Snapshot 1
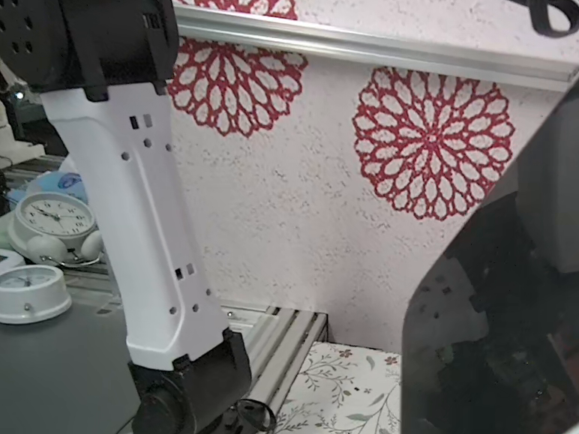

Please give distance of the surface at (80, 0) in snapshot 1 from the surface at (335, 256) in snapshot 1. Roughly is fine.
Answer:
approx. 46 cm
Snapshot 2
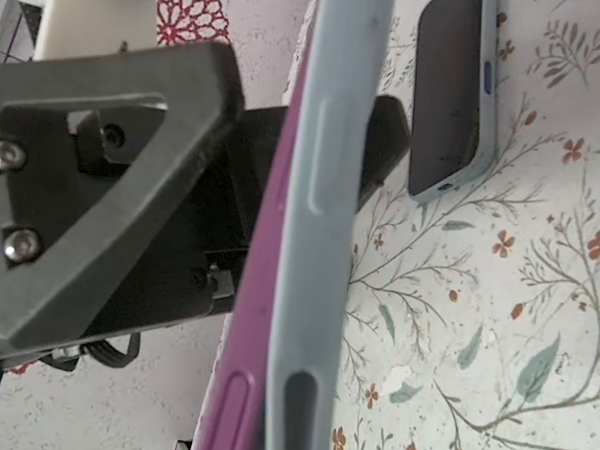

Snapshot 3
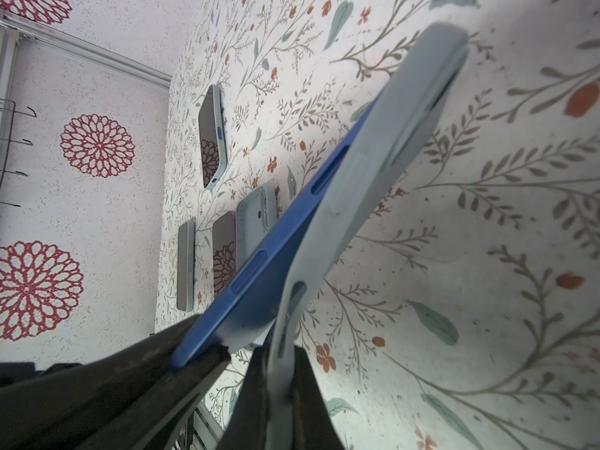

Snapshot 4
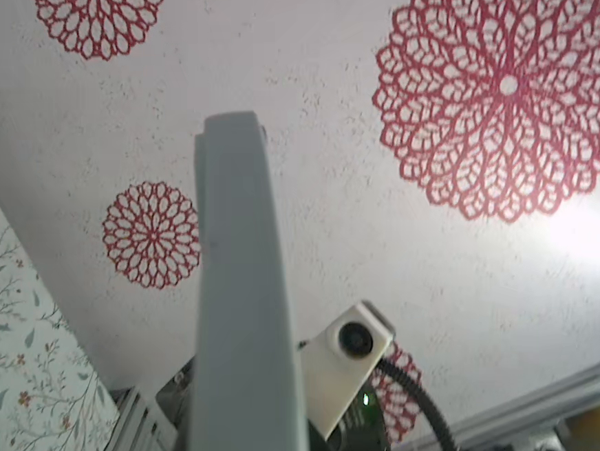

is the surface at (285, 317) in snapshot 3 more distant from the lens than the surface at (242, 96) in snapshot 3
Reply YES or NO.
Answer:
NO
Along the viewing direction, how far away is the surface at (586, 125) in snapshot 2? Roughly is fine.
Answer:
approx. 26 cm
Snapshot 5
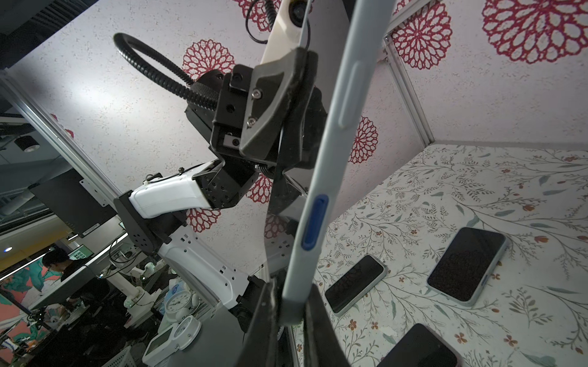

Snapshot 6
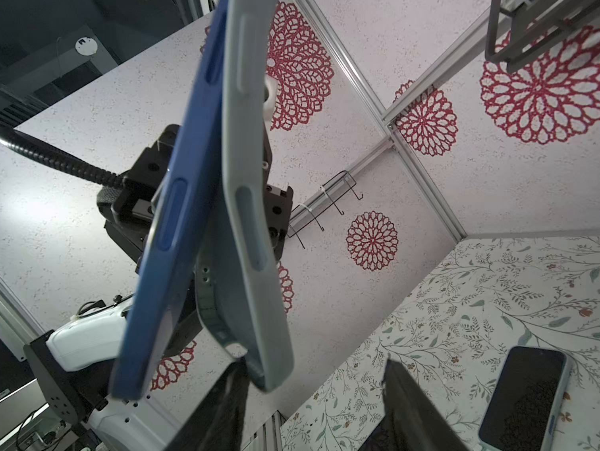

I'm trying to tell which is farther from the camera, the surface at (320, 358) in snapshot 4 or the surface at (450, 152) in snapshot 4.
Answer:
the surface at (450, 152) in snapshot 4
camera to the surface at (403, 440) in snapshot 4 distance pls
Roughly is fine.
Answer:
approx. 86 cm
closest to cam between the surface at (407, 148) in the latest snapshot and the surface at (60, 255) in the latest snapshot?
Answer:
the surface at (60, 255) in the latest snapshot
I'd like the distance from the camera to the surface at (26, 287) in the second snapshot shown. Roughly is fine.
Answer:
approx. 13 cm
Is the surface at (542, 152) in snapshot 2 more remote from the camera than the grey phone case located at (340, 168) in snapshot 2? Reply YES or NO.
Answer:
YES
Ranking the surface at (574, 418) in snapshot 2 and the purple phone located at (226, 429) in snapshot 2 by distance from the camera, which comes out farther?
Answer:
the surface at (574, 418) in snapshot 2
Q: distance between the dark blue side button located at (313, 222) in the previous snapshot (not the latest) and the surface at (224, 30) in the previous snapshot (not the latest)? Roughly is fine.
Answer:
approx. 77 cm
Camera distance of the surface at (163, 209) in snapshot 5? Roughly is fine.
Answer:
approx. 37 cm
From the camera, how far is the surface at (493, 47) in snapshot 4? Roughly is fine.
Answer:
approx. 68 cm
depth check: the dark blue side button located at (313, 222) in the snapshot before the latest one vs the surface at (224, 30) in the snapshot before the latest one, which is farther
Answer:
the surface at (224, 30) in the snapshot before the latest one
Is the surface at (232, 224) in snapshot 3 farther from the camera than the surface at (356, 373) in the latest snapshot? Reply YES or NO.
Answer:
NO
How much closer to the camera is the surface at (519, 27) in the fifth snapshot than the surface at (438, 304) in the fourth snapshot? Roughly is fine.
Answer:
36 cm
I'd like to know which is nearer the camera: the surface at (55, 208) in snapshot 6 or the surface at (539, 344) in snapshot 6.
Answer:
the surface at (539, 344) in snapshot 6
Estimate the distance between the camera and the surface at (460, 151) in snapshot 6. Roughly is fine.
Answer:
approx. 66 cm
